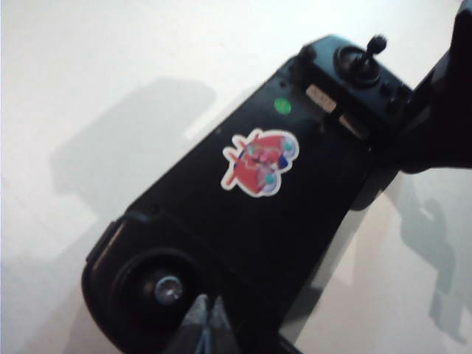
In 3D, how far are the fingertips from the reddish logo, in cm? 9.4
